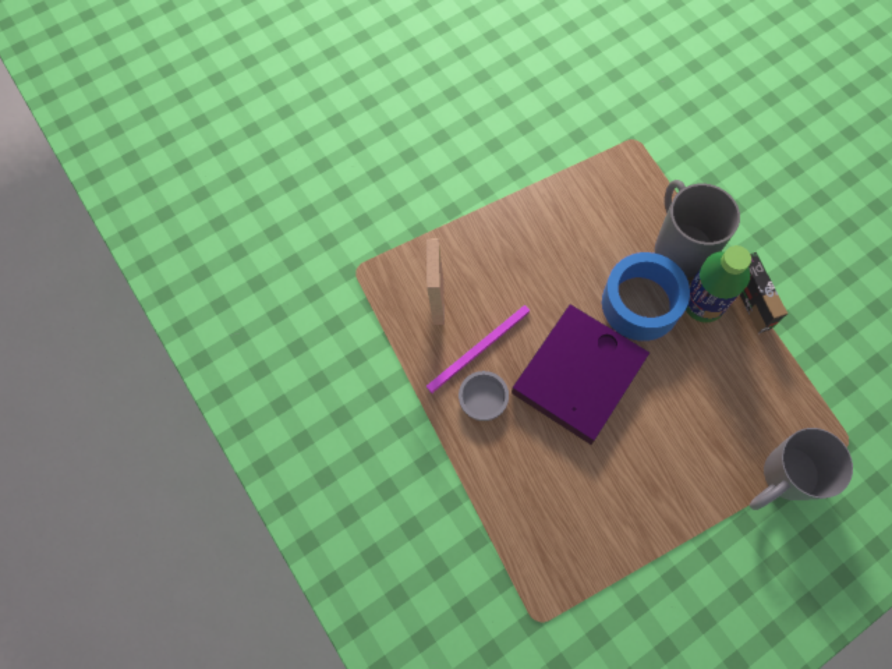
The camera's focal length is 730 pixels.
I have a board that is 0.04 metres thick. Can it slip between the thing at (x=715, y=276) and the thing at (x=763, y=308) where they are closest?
no
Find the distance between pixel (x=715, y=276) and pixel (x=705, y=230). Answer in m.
0.14
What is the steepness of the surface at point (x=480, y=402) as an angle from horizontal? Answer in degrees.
0
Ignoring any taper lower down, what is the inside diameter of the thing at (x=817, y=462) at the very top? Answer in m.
0.07
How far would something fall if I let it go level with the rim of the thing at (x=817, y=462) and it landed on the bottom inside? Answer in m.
0.07
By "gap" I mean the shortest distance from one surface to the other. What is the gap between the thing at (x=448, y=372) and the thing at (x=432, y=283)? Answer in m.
0.05
